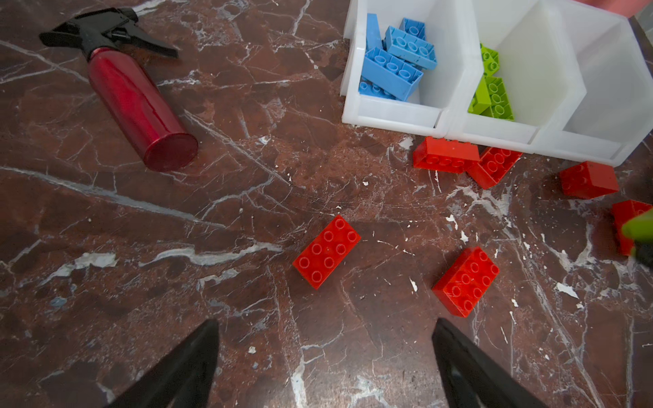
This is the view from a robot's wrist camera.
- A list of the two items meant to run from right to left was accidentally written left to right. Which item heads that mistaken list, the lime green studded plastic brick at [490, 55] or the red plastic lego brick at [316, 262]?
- the red plastic lego brick
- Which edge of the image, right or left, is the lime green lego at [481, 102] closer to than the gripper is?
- right
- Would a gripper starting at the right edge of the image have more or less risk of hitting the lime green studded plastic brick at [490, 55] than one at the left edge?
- more
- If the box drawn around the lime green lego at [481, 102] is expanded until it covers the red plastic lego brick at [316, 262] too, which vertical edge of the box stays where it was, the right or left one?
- right
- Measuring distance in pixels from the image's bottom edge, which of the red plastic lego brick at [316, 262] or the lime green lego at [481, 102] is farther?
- the lime green lego
